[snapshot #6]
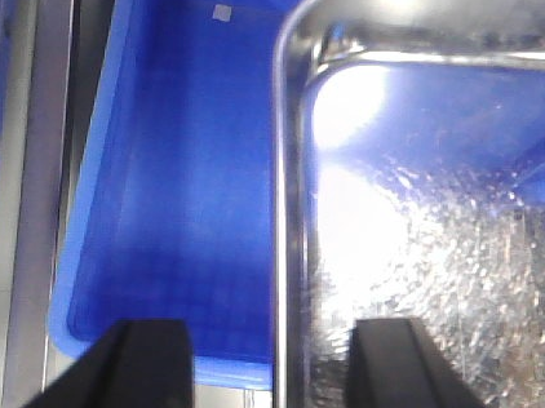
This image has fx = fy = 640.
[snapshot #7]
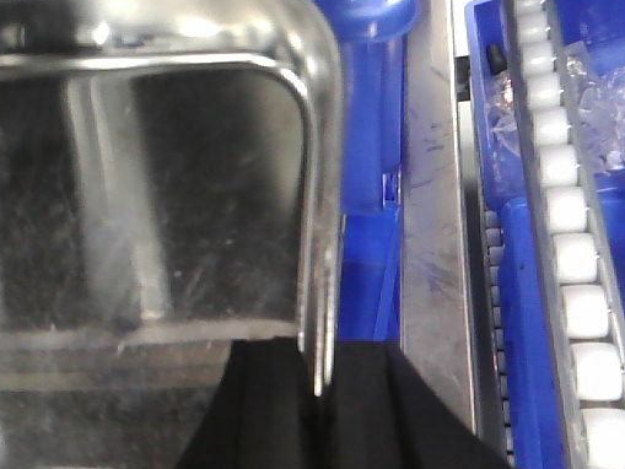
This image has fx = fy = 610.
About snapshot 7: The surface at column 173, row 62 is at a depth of 20cm.
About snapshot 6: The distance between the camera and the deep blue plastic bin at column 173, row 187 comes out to 70cm.
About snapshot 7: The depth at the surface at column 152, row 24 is 19cm.
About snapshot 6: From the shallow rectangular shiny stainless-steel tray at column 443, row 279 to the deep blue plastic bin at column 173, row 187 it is 53cm.
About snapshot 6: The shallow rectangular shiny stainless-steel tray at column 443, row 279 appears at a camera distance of 20cm.
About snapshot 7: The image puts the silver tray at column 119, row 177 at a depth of 21cm.
